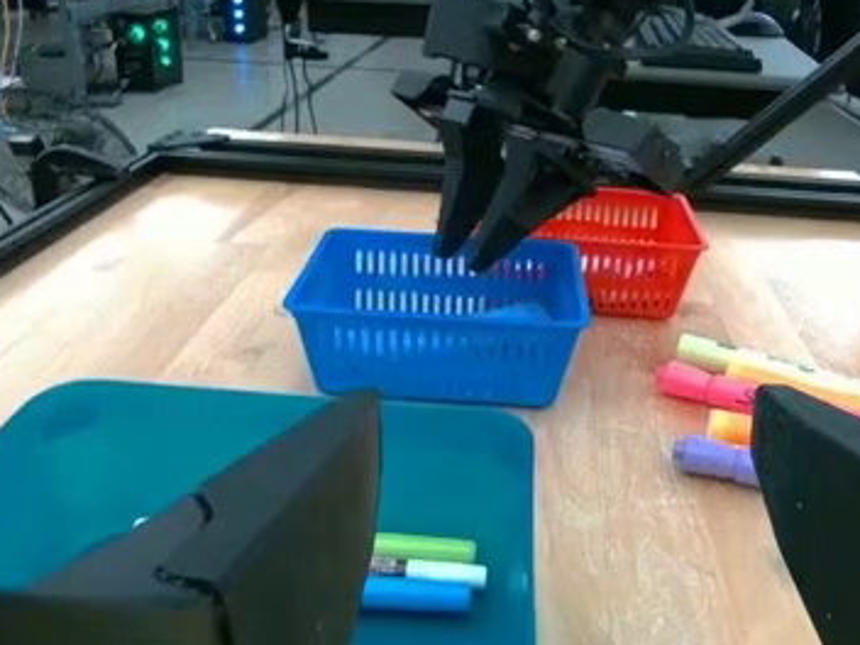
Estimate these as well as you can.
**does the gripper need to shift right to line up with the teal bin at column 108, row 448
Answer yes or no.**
no

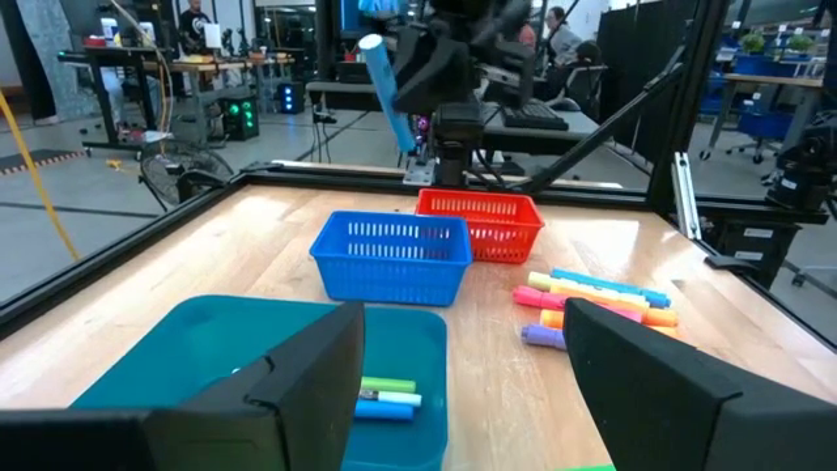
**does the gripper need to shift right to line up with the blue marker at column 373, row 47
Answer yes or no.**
no

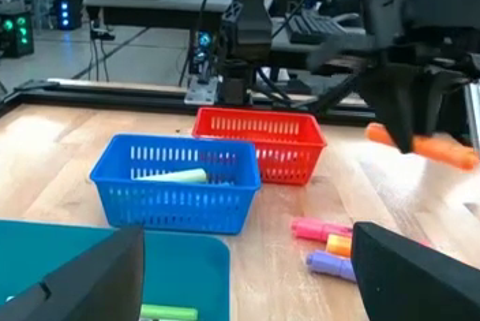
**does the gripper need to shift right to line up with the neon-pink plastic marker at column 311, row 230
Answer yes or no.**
yes

